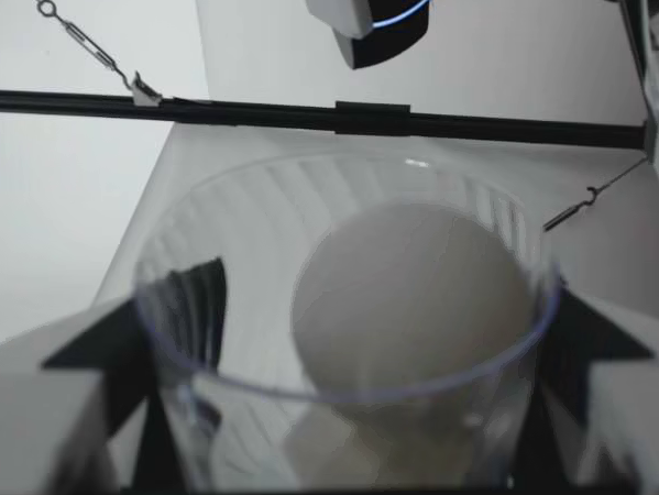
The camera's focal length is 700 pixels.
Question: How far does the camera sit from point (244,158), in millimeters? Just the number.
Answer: 755

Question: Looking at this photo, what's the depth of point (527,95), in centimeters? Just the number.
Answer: 77.9

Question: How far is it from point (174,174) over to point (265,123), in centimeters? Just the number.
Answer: 11.6

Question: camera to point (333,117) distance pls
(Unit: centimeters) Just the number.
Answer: 77.3

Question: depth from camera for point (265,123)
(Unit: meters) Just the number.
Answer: 0.779

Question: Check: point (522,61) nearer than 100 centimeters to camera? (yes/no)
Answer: Yes.

